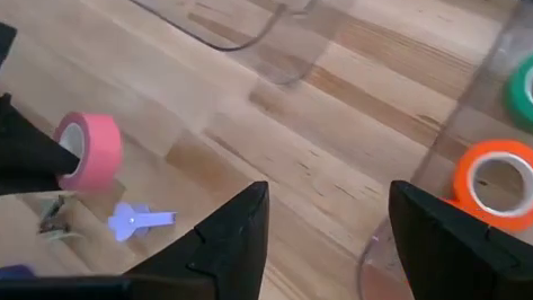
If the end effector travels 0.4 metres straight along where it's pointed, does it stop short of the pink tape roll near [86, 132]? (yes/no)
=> no
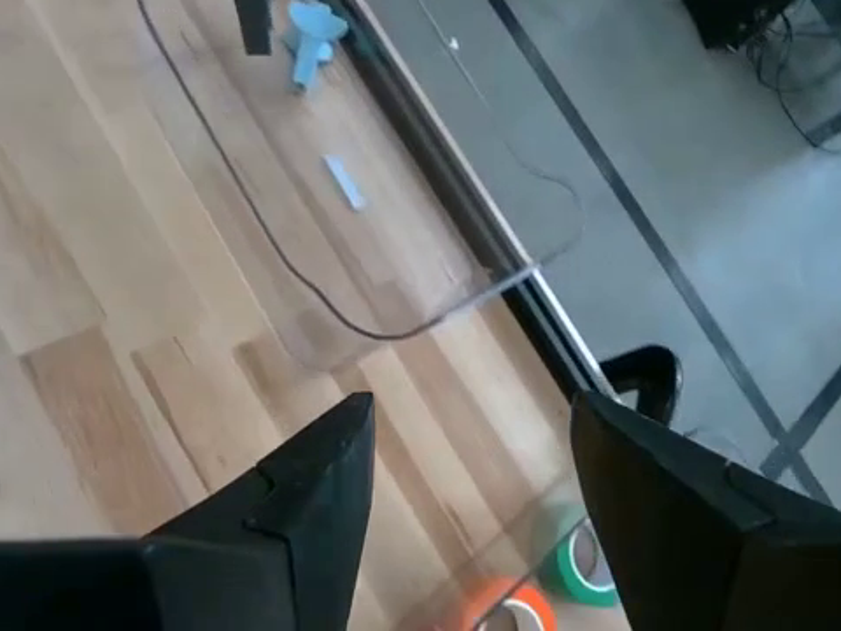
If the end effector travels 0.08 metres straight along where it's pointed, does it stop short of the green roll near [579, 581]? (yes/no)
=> yes
